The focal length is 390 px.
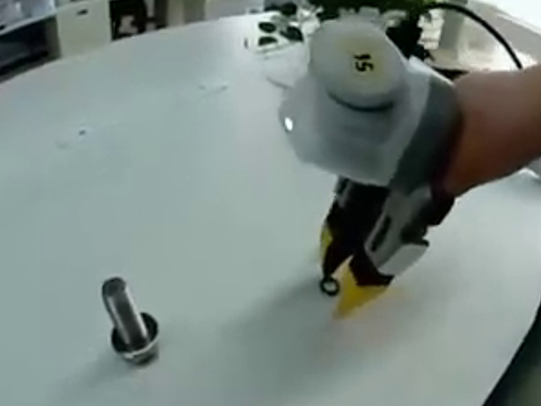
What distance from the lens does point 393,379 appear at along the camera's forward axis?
24.3 cm

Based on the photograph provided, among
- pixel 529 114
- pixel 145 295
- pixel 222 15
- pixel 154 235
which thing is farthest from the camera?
pixel 222 15

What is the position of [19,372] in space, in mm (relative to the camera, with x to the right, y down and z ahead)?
(-201, 117, 235)

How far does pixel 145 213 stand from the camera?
1.250 feet

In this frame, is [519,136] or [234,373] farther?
[234,373]

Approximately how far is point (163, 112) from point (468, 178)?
484 millimetres

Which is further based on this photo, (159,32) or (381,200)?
(159,32)

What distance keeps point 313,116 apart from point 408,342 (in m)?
0.192

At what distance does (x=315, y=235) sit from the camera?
361mm

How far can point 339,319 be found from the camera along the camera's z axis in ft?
0.931

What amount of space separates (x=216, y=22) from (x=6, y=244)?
1015 millimetres

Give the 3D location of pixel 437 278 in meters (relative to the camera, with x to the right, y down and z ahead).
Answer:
(0.151, 0.064, 0.322)

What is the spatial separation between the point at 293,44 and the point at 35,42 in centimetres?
435.8

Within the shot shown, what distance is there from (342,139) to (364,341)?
0.166m

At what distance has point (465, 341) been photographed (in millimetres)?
268

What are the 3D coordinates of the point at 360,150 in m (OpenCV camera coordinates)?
(0.041, -0.025, 0.176)

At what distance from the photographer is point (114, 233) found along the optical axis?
0.358 metres

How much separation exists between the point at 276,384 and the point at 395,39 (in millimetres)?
223

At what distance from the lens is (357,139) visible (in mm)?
171

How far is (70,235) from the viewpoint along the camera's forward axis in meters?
0.357

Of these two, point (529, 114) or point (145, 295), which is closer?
point (529, 114)

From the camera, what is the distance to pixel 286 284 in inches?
12.27

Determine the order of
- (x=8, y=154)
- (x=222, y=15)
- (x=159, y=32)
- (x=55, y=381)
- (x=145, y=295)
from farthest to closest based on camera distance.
(x=222, y=15), (x=159, y=32), (x=8, y=154), (x=145, y=295), (x=55, y=381)
